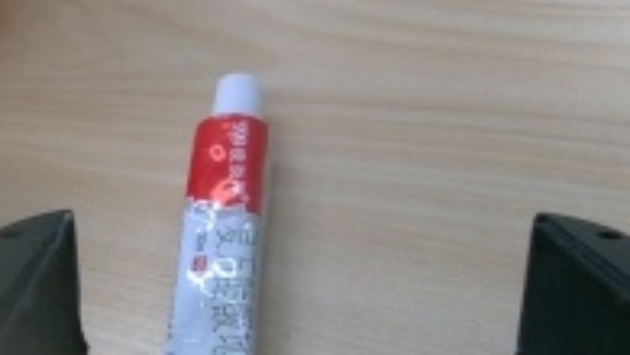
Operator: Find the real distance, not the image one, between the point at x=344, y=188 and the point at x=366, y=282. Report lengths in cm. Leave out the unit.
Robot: 2.8
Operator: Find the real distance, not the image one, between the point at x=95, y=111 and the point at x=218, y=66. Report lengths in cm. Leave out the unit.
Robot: 4.2
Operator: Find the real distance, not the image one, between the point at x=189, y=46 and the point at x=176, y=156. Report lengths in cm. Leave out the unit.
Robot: 4.5
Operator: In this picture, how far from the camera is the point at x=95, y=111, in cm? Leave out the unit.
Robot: 22.1
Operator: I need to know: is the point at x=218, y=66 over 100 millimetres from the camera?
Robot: yes
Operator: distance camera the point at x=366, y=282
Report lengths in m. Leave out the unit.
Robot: 0.172
